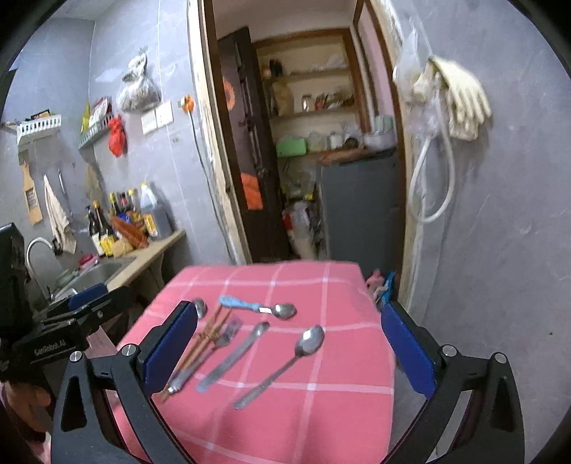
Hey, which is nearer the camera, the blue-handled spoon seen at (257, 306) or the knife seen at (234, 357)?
Closer: the knife
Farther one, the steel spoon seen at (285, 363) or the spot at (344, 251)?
The spot at (344, 251) is more distant.
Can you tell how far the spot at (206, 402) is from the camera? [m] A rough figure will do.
Its depth is about 0.22 meters.
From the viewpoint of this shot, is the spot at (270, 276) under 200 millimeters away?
No.
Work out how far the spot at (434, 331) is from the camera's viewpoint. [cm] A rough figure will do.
75 centimeters, roughly.
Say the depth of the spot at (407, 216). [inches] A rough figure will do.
The depth is 29 inches.
